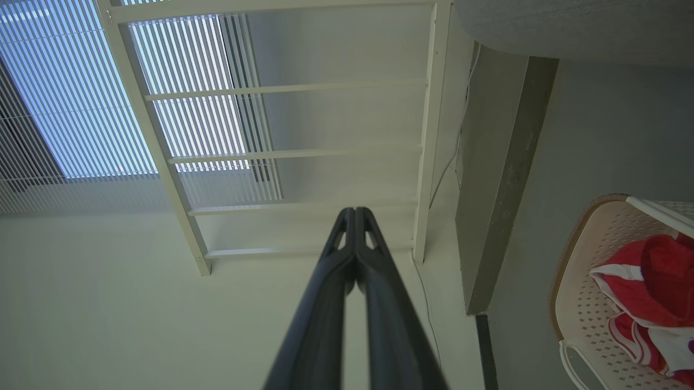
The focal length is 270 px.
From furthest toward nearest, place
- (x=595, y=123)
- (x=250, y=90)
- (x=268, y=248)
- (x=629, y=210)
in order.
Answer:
(x=268, y=248), (x=250, y=90), (x=595, y=123), (x=629, y=210)

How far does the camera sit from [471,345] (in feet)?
3.20

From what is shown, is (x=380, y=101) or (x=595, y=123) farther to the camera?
(x=380, y=101)

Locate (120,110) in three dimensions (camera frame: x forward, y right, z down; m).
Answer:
(0.997, -0.875, -0.323)

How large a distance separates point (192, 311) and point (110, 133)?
31.11 inches

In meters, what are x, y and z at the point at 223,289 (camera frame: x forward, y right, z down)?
(1.062, -0.497, 0.386)

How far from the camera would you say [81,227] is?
1.16 metres

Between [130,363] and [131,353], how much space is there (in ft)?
0.12

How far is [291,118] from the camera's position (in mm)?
1010

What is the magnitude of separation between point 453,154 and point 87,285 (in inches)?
63.62

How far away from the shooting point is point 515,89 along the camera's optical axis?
64.7 centimetres

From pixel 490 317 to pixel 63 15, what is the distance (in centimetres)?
183.0

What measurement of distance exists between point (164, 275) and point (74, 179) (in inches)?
23.68

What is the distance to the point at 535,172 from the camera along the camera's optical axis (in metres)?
0.70

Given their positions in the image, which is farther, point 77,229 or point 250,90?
point 77,229

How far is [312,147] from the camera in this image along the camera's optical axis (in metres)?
1.08

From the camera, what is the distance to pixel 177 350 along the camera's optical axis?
0.98 metres

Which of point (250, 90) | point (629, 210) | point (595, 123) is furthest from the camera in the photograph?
point (250, 90)

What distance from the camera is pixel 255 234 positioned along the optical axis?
111.9 centimetres

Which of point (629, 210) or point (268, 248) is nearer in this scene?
point (629, 210)

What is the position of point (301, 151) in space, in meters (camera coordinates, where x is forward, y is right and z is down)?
(0.846, -0.145, -0.132)

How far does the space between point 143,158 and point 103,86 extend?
0.30 metres

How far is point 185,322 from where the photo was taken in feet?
3.34
